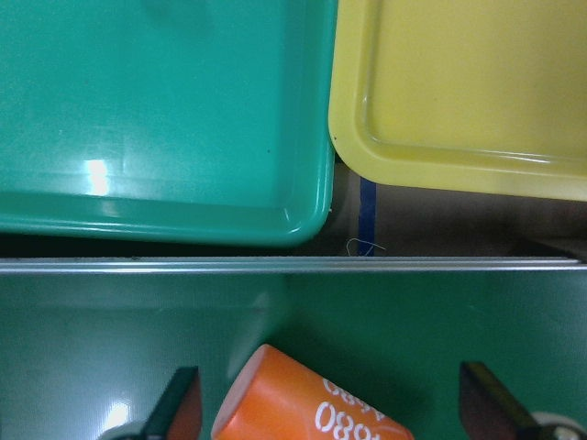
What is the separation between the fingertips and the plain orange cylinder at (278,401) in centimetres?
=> approximately 3.0 cm
